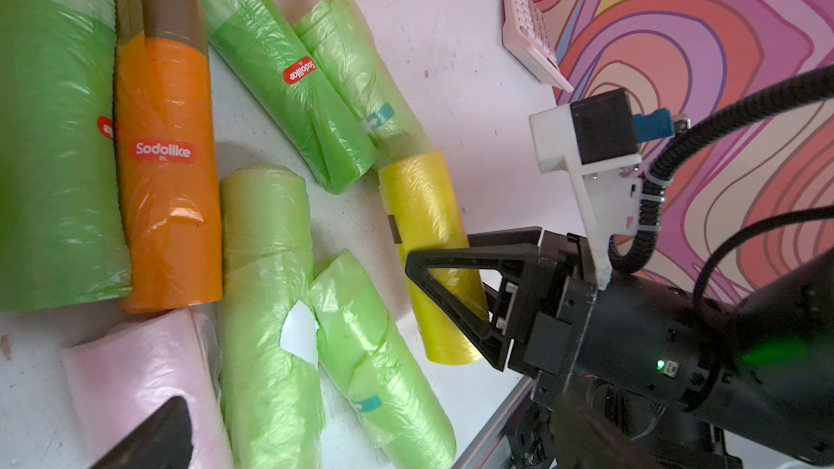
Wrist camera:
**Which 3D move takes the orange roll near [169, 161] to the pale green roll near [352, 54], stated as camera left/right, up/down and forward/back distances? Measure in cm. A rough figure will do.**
8 right, 8 up and 8 forward

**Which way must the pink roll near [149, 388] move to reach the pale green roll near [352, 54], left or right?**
right

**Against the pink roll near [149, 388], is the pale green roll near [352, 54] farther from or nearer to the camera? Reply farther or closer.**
farther

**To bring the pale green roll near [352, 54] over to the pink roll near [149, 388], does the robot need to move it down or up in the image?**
down

